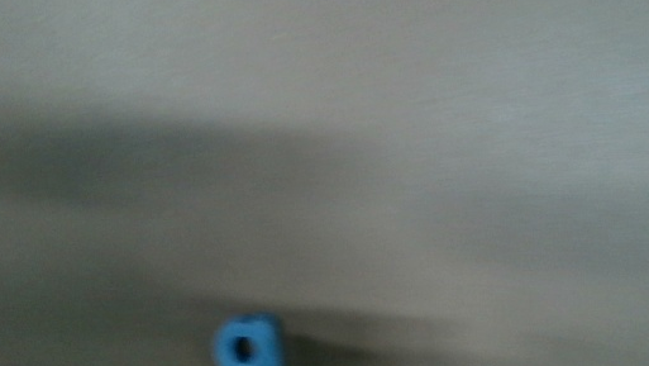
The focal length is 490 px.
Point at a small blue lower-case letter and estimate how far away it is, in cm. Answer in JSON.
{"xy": [247, 347], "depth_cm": 20.0}
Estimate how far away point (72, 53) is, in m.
0.19
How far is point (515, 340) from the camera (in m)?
0.20
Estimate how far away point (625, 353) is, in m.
0.20
